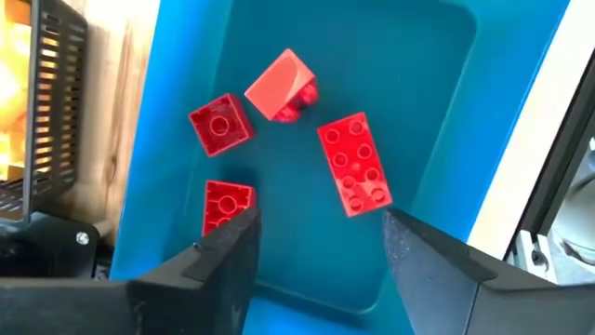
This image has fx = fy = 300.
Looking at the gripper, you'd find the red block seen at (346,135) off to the right in this shot.
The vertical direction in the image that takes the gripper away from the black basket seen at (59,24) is down.
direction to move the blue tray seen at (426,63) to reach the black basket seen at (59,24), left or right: left
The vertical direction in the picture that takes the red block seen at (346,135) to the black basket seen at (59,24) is up.
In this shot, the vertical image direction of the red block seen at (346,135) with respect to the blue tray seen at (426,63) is down.
